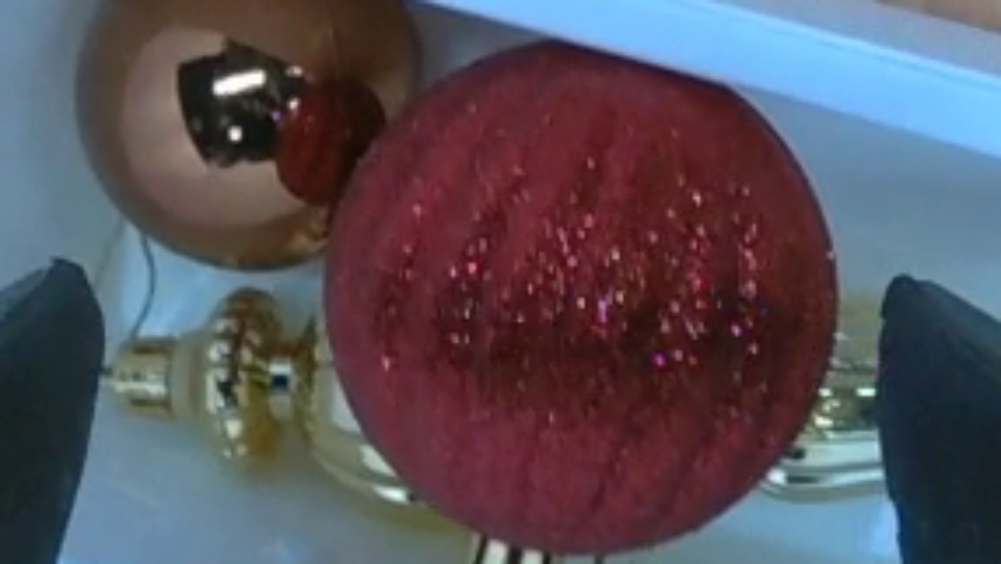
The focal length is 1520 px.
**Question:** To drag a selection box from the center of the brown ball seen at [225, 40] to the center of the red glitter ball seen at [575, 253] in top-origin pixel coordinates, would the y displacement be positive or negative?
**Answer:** Positive

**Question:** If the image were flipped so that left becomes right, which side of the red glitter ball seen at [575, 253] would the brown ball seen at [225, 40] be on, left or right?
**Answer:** Right

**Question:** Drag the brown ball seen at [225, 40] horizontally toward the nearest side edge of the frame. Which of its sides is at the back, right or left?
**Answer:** Right

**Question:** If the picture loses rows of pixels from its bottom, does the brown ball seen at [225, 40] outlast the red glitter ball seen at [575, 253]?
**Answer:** Yes

